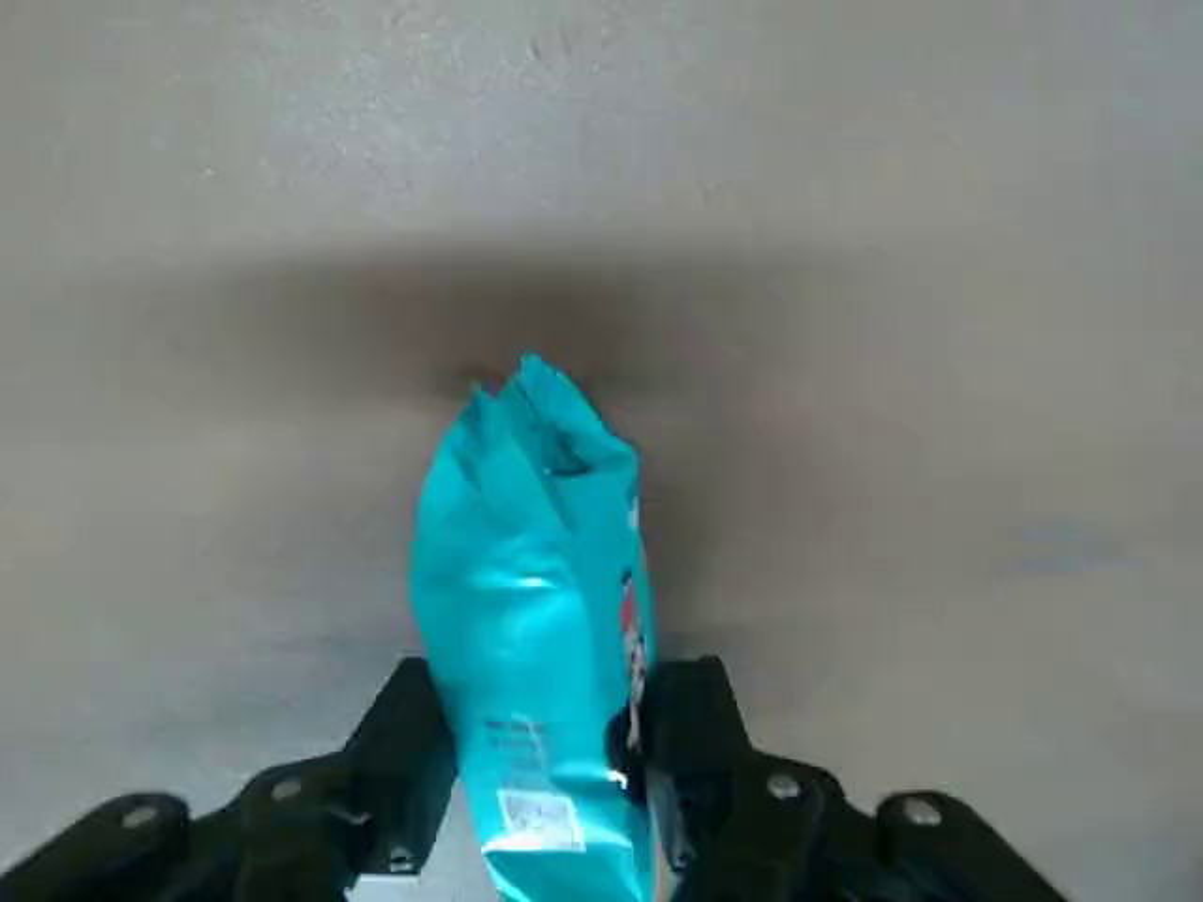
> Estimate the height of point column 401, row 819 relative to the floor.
6.5 cm
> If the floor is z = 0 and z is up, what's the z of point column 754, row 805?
7.7 cm
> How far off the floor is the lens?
15.0 cm
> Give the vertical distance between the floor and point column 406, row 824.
6.5 cm
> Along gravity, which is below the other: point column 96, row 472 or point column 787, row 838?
Point column 96, row 472
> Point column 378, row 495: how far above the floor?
0.0 cm
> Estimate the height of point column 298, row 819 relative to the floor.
7.2 cm
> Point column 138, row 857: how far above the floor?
7.8 cm
